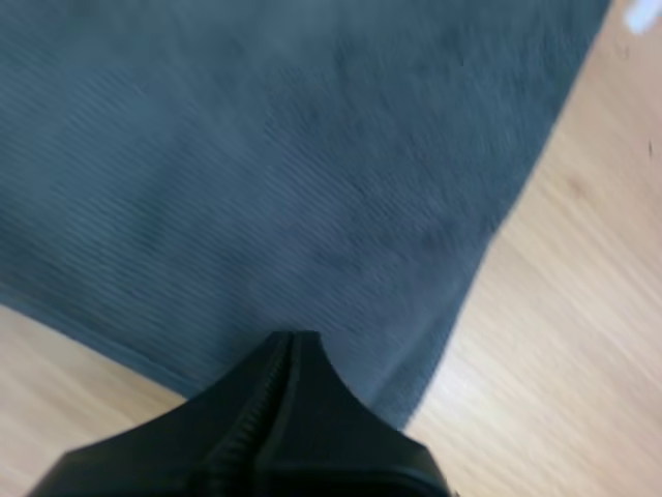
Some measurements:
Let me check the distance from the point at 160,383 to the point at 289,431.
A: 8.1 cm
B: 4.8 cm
A: 8.1 cm
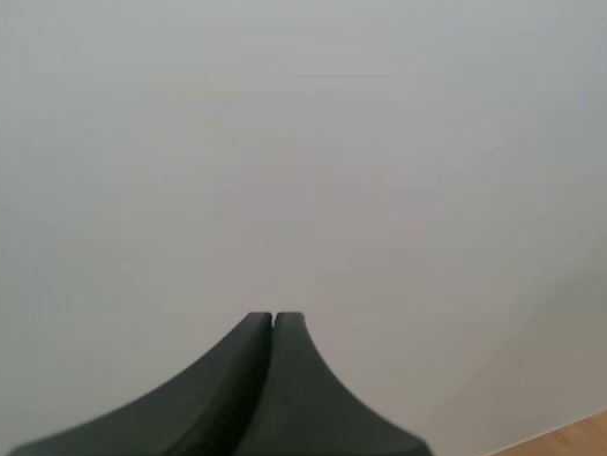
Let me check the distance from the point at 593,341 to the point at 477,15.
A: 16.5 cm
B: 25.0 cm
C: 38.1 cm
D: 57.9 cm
C: 38.1 cm
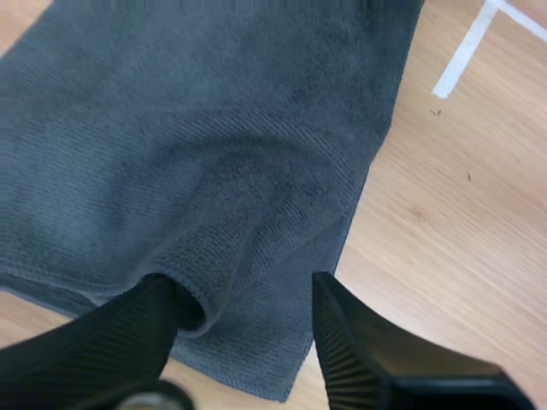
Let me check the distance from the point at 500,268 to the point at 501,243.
1.6 cm
